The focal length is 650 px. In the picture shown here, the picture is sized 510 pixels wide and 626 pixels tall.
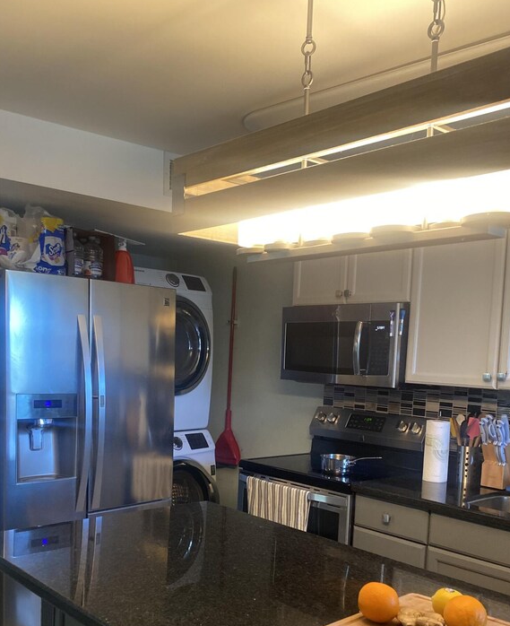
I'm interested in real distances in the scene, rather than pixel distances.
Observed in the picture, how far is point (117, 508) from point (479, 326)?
192 cm

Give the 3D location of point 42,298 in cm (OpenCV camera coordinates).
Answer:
(-96, -7, 294)

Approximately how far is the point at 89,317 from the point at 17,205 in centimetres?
77

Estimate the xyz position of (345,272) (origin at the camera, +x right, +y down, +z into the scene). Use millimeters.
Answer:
(475, -214, 3432)

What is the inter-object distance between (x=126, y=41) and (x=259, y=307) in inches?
92.3

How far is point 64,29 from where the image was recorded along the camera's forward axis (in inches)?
82.3

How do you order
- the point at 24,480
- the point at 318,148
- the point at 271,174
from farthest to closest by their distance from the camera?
the point at 24,480 → the point at 271,174 → the point at 318,148

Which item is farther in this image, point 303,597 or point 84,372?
point 84,372

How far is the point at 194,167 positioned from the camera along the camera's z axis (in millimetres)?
1454

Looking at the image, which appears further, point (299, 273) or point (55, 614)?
point (299, 273)

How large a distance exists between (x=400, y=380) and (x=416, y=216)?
1.93m

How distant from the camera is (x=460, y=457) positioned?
287 cm

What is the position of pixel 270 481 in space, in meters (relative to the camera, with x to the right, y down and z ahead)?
(0.08, 0.84, 3.23)

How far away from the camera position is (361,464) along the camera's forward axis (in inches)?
135

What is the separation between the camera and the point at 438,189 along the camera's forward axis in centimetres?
110

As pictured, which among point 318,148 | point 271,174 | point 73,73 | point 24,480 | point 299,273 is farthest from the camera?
point 299,273

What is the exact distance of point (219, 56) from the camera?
2.25 meters

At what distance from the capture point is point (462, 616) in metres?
1.26

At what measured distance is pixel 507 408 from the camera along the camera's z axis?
118 inches

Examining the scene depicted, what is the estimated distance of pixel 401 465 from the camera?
10.9ft

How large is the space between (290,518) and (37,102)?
7.06ft

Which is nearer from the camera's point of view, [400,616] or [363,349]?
[400,616]

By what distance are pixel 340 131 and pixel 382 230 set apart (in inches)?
10.5
